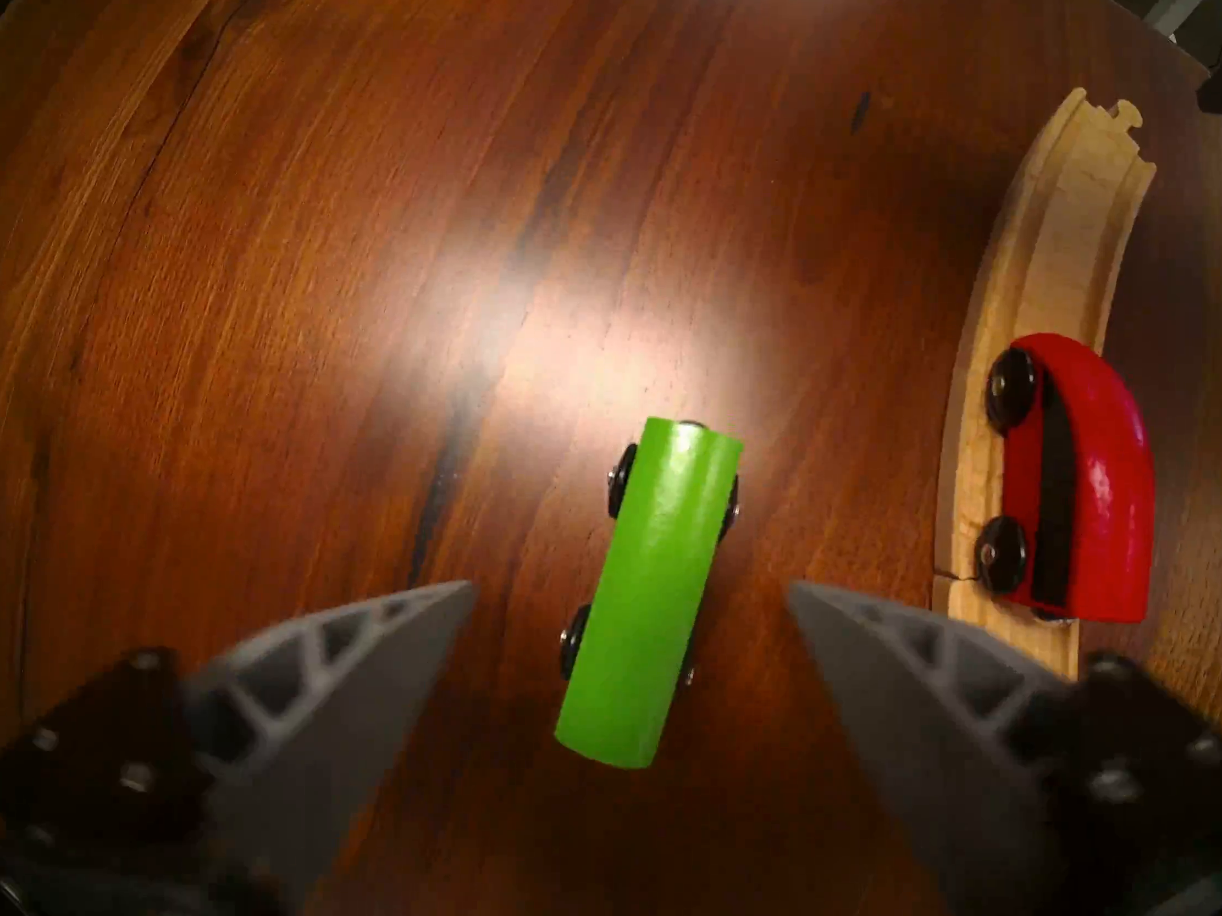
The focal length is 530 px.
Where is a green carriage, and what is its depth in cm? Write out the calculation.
Location: (647, 603)
Endpoints: (595, 760), (695, 423)
Size in the image = sqrt((695 - 595)^2 + (760 - 423)^2) = 352 px
Real size: about 7.0 cm
Depth = focal length * real size / size in the image = 530 * 7.0 / 352 = 10.5 cm
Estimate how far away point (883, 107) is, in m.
0.155
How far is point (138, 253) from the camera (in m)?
0.163
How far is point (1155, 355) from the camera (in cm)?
14.2
